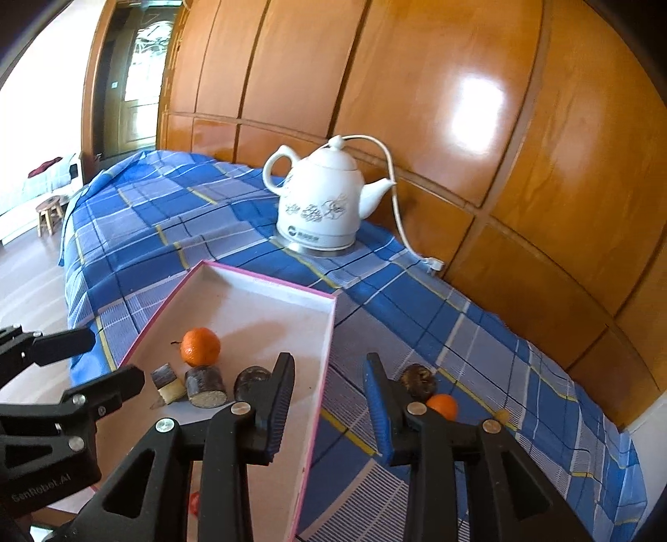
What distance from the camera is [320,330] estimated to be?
0.306 metres

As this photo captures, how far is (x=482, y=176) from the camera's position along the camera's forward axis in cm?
37.5

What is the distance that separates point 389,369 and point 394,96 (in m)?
0.503

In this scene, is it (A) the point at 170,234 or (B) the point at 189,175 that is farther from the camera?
(B) the point at 189,175

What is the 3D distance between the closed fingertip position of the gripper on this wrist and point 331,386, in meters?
0.144

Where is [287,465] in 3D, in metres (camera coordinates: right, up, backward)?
(-0.035, -0.149, -0.182)

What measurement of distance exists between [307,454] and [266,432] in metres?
0.134

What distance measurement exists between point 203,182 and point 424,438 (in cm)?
72.9

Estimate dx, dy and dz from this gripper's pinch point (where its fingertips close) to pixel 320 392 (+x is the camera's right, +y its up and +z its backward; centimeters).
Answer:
(-0.8, -5.3, -8.7)

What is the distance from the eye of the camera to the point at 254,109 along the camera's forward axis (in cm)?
62.1

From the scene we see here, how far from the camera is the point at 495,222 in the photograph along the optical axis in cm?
39.7

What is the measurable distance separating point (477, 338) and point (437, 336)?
9.2cm

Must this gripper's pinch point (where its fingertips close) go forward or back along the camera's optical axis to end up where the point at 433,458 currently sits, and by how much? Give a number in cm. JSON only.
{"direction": "back", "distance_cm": 7.6}

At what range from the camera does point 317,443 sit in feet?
0.680

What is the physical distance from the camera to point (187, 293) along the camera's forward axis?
0.285 metres

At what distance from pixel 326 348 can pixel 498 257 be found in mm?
387

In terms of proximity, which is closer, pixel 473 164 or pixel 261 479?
pixel 261 479

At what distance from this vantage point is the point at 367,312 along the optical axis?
356mm

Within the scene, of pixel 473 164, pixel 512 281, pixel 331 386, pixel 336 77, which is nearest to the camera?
pixel 331 386

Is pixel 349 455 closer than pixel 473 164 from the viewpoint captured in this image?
Yes

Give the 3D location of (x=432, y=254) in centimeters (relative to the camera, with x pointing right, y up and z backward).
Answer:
(21.9, 7.7, -50.7)

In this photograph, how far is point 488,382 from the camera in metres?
0.309

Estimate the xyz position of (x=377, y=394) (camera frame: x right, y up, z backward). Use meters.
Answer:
(0.018, -0.038, -0.087)

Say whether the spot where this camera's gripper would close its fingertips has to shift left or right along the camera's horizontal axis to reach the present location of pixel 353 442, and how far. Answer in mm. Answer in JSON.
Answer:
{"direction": "right", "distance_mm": 23}

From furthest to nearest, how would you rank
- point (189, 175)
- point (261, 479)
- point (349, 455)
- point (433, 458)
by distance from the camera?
point (189, 175)
point (349, 455)
point (261, 479)
point (433, 458)

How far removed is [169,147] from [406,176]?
1306 mm

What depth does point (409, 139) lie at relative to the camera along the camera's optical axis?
1.407ft
